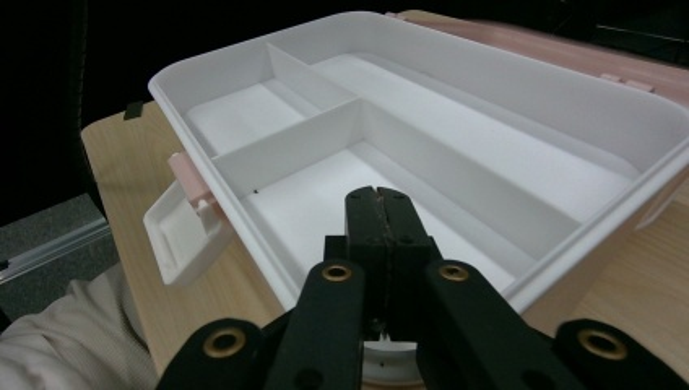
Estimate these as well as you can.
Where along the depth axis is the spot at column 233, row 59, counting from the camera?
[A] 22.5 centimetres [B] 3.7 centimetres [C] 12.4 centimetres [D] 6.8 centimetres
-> [A] 22.5 centimetres
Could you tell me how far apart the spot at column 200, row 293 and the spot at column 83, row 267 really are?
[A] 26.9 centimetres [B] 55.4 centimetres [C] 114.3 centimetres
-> [C] 114.3 centimetres
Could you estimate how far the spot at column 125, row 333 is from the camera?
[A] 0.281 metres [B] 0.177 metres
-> [A] 0.281 metres
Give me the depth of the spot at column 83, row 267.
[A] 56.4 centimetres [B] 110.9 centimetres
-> [B] 110.9 centimetres
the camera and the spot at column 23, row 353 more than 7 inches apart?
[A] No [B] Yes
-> [B] Yes
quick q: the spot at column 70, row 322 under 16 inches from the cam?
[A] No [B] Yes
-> [B] Yes
